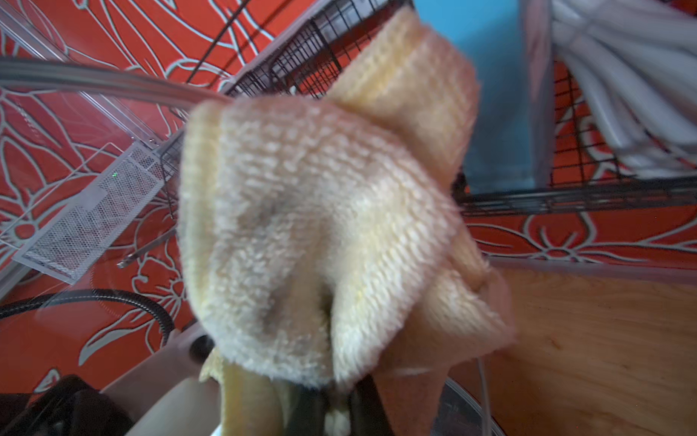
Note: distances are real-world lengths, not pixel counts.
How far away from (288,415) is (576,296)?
0.405 meters

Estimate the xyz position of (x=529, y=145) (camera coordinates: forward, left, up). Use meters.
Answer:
(0.113, -0.078, 0.029)

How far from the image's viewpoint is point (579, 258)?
0.363m

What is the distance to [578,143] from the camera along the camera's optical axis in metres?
0.253

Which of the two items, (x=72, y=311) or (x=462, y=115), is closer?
(x=462, y=115)

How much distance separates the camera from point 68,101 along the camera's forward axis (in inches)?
20.38

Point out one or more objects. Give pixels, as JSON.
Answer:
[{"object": "cloth", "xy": [317, 229]}]

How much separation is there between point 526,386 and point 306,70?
42.1 centimetres

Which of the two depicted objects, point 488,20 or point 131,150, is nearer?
point 488,20

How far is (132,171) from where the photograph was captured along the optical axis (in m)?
0.509

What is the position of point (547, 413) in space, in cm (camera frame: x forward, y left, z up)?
(28.8, -21.5, -19.7)

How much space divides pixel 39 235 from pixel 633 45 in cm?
68.7

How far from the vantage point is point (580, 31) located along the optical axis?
0.112 metres

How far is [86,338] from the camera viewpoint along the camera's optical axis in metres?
0.530

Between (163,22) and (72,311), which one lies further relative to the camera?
(72,311)

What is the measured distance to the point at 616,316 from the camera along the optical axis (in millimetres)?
304

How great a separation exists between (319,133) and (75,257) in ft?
2.025

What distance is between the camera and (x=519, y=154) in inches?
4.62
